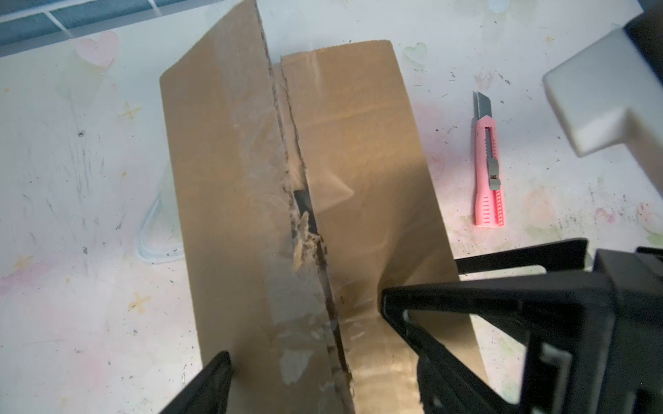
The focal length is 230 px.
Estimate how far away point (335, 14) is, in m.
0.335
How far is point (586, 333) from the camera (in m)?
0.057
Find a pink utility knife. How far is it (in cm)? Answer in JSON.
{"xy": [489, 206], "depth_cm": 29.4}
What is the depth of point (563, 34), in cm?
35.5
